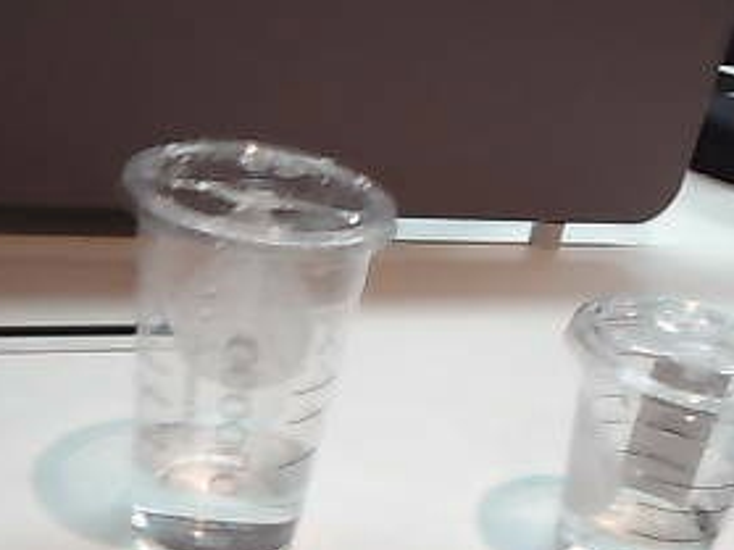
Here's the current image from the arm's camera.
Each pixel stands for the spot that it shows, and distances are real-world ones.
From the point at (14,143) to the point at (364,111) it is 21 cm.
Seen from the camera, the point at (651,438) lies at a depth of 43 cm.
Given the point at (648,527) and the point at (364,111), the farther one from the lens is the point at (364,111).
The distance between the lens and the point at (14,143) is 69 cm.
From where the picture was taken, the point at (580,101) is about 82 cm away.
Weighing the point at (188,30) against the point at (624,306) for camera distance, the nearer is the point at (624,306).
